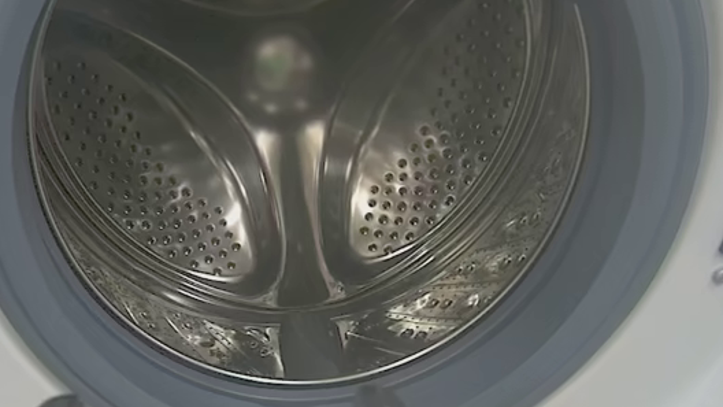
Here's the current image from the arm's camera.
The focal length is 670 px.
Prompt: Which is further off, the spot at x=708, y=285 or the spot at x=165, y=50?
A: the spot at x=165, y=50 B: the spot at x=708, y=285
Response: A: the spot at x=165, y=50

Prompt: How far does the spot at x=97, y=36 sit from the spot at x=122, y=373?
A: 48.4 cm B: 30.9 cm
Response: B: 30.9 cm

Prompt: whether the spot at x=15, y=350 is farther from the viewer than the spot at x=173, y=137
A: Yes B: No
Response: B: No

